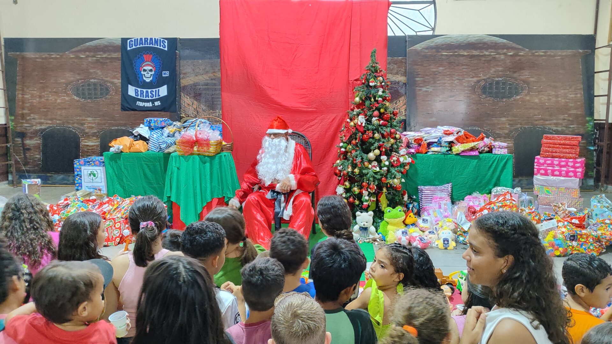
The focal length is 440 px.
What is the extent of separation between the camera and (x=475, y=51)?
7.82m

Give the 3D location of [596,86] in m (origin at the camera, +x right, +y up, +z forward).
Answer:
(5.13, 1.52, 7.76)

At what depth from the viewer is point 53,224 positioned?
2555 millimetres

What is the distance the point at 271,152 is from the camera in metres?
5.06

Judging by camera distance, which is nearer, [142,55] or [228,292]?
[228,292]

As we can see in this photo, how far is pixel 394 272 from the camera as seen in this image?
2016 mm

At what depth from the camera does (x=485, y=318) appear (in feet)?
4.50

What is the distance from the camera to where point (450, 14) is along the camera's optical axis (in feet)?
26.1

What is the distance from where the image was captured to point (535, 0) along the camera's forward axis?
790 centimetres

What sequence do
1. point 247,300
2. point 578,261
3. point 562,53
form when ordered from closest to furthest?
point 247,300 < point 578,261 < point 562,53

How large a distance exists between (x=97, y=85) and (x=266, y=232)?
5.41 m

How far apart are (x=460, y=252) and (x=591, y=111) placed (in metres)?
4.90

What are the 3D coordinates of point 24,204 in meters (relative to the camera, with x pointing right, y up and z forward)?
(-1.52, -0.17, 2.38)

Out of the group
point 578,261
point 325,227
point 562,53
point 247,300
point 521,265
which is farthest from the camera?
point 562,53

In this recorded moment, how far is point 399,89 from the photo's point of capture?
7898mm

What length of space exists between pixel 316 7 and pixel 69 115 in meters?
5.35

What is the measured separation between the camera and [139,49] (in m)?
7.82

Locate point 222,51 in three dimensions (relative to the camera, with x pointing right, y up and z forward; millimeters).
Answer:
(-1121, 1616, 5891)

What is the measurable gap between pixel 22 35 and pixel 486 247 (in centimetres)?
959

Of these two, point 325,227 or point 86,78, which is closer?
point 325,227

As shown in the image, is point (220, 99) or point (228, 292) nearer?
point (228, 292)

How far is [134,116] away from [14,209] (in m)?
6.09

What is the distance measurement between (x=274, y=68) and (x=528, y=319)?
5.05 m
